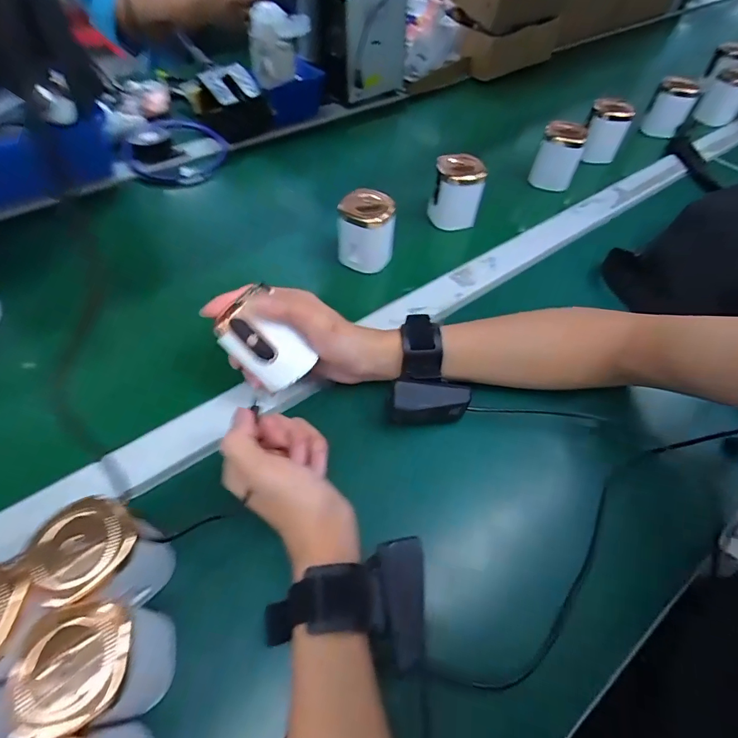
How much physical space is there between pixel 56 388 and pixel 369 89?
68.0 centimetres

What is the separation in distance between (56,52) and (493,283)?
0.551m

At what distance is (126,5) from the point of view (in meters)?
0.782

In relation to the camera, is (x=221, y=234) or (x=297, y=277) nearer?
(x=221, y=234)

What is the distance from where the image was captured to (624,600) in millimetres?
310

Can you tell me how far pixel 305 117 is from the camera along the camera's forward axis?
681mm

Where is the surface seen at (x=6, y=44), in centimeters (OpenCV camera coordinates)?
(-40.2, -36.1, 45.2)

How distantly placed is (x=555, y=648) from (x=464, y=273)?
0.362m

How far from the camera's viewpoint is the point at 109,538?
0.248m

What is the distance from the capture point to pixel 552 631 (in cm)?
29.9

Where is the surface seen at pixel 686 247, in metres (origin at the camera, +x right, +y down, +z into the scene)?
(0.357, -0.137, 0.470)

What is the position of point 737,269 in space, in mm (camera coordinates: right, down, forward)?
(374, -102, 426)

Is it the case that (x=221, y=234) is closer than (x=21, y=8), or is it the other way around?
(x=21, y=8)

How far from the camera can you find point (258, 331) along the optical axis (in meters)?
0.309

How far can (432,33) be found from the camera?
2.403ft

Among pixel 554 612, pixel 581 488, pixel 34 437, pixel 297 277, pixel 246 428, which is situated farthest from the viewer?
pixel 297 277

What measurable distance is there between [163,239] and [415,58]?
563 millimetres

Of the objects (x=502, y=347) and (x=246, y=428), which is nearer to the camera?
(x=246, y=428)

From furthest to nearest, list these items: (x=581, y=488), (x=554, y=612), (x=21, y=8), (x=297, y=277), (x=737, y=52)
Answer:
1. (x=737, y=52)
2. (x=297, y=277)
3. (x=21, y=8)
4. (x=581, y=488)
5. (x=554, y=612)

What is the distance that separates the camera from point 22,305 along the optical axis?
541 mm

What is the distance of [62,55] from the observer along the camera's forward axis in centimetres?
45.2

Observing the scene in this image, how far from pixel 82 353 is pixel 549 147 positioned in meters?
0.710

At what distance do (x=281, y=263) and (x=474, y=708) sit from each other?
0.621 meters
